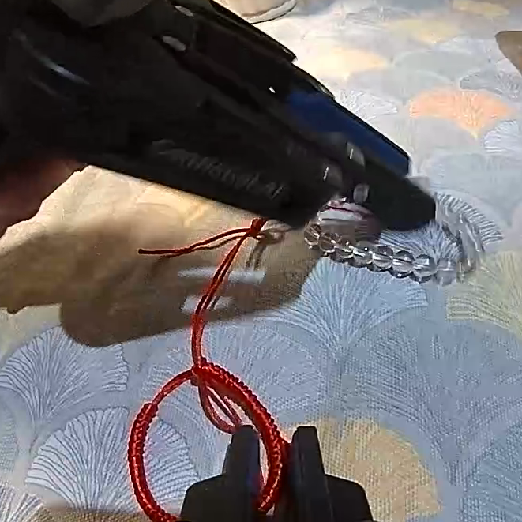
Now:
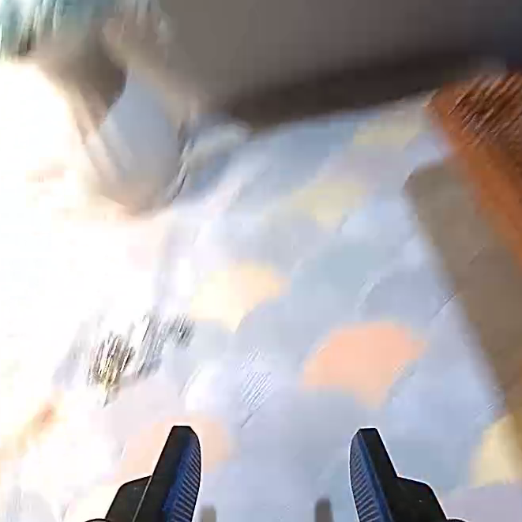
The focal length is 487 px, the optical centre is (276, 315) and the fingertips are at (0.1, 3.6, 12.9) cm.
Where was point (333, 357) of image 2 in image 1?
[435, 103]
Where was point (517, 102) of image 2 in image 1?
out of view
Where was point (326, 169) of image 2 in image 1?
[428, 13]
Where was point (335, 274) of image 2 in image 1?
[433, 65]
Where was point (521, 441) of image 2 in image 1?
out of view
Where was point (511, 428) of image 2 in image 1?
out of view
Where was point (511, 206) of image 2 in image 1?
out of view
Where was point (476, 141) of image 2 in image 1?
out of view
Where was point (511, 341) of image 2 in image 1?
out of view
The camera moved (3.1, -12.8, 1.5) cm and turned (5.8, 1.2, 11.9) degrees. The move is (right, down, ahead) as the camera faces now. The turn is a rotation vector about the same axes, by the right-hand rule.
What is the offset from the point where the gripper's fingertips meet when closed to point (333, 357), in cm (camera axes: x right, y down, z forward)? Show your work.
Same point in image 1: (435, 103)
Lens distortion: too large to triangulate
Depth by eye: about 24.0 cm
Right of the camera = (x - centre x) * depth / focal length = (333 - 276) * 24.0 / 487 = 2.8 cm
Down from the camera = (y - centre y) * depth / focal length = (357 - 315) * 24.0 / 487 = 2.1 cm
Offset = (right, down, depth) - fingertips = (2.8, 2.1, 24.0) - (0.1, 3.6, 12.9) = (2.7, -1.5, 11.1) cm
Between the fingers? no
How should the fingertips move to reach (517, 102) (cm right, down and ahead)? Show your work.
Same point in image 1: out of view, so can't triangulate
Depth by eye: about 25.7 cm
Right of the camera: about 15.1 cm
Down from the camera: about -13.4 cm
Offset = (right, down, depth) - fingertips = (15.1, -13.4, 25.7) - (0.1, 3.6, 12.9) = (15.0, -17.0, 12.8) cm
Between the fingers? no
